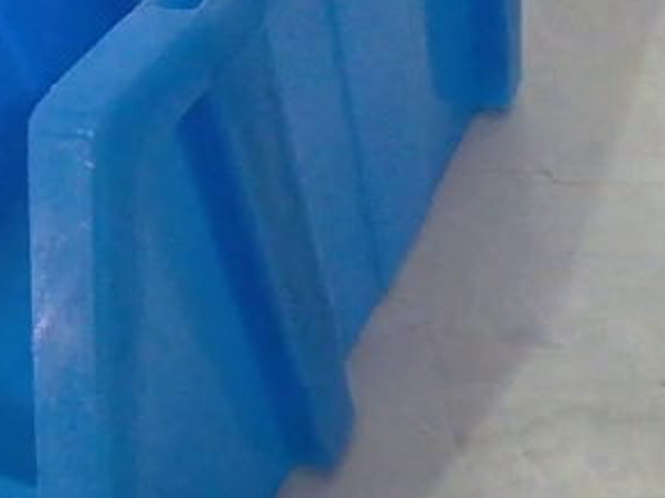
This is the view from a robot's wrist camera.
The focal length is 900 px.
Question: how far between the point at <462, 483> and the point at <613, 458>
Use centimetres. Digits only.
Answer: 3.3

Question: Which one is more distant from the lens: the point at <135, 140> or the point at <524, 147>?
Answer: point at <524, 147>

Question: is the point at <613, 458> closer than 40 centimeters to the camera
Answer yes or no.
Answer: yes

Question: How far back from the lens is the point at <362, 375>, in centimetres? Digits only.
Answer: 21.6

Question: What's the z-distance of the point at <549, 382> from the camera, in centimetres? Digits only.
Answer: 20.5

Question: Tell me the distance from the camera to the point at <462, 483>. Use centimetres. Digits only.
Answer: 18.9

